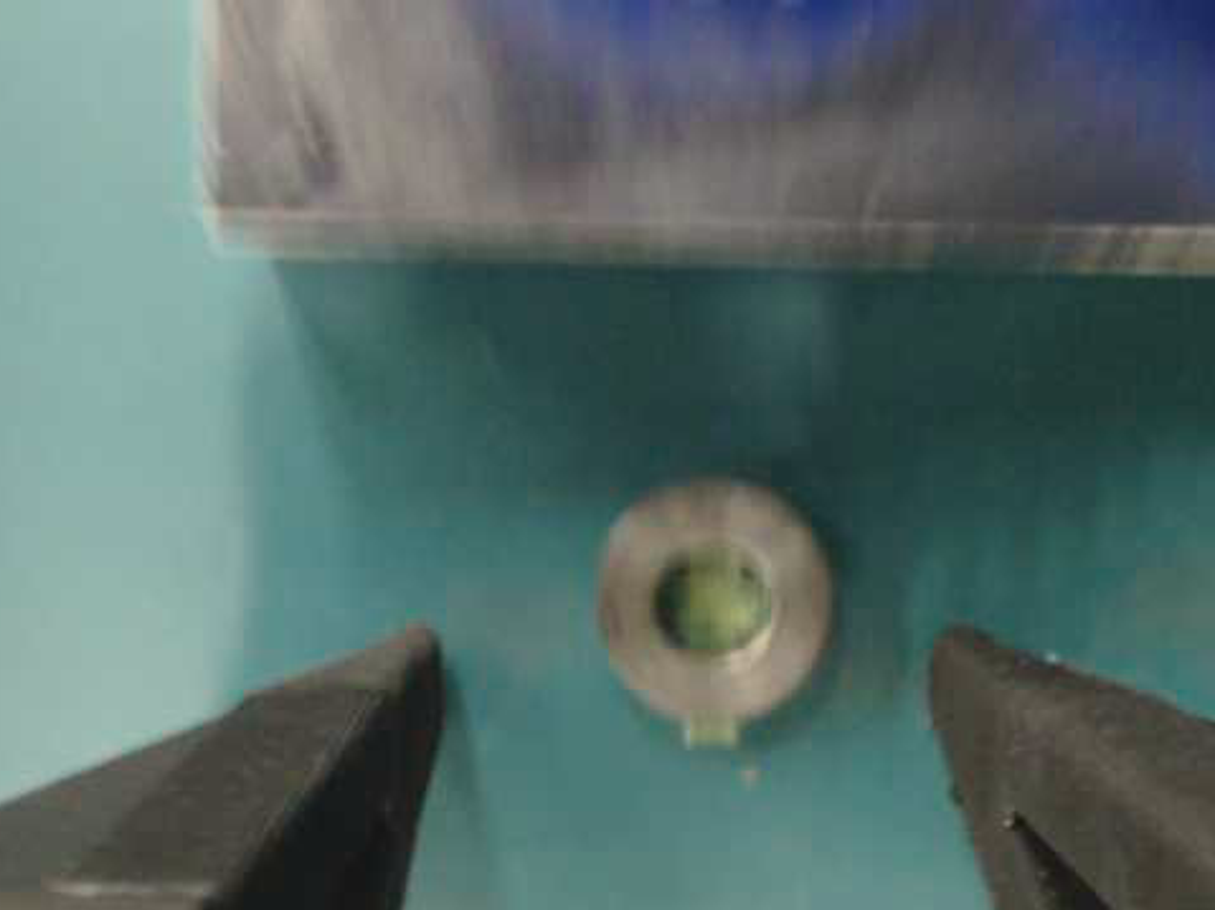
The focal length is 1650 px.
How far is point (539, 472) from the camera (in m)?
0.17
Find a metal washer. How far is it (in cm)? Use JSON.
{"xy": [714, 695], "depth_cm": 16.7}
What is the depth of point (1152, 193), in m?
0.14
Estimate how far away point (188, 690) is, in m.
0.17
